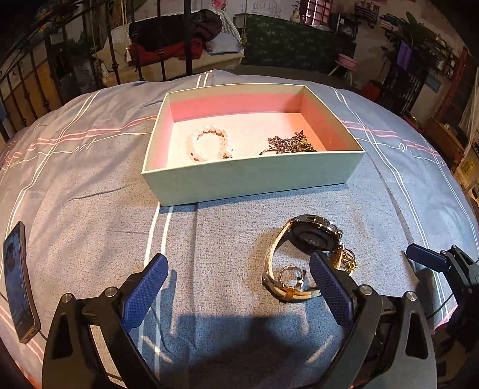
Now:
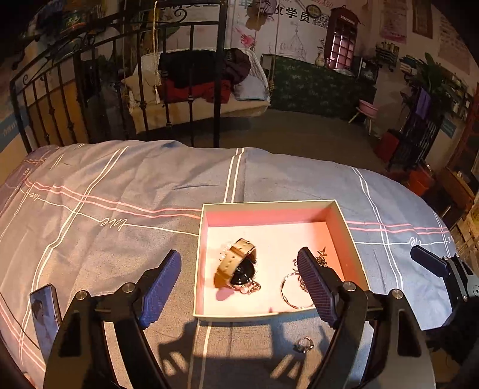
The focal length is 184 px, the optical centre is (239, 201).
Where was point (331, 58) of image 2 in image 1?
[307, 15]
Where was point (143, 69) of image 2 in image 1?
[113, 40]
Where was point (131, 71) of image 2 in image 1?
[101, 46]
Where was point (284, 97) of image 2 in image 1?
[259, 53]
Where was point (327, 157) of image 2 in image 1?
hidden
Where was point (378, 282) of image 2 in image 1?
[373, 171]
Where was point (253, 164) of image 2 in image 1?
[221, 77]
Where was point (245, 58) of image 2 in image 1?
[216, 17]
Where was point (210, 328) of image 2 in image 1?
[170, 214]
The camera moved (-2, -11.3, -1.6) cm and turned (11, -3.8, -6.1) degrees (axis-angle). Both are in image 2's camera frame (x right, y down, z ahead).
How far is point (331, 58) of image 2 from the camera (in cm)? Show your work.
Match in image 1: (307, 15)
Lens distortion: too large to triangulate
Estimated depth ≈ 191.7 cm
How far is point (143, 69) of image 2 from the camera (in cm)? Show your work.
Match in image 1: (113, 40)
Lens distortion: too large to triangulate
Estimated depth ≈ 109.3 cm
